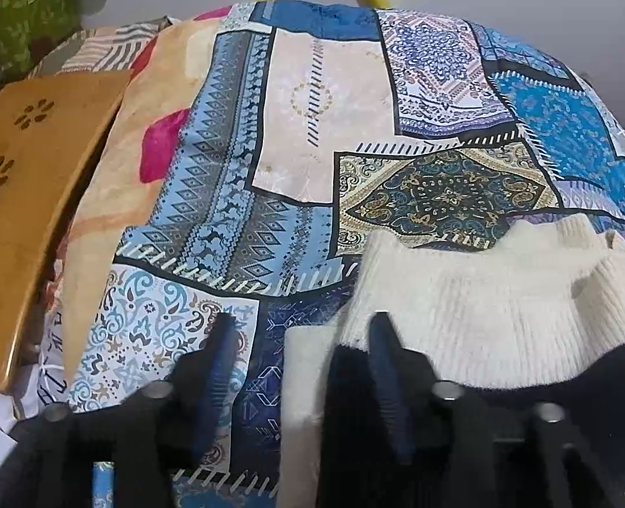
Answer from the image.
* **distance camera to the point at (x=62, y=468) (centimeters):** 5
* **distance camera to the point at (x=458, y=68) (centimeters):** 46
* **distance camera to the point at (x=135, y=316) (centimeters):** 23
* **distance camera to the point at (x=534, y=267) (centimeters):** 23
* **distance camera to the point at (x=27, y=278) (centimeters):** 30
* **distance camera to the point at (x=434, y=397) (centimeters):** 8
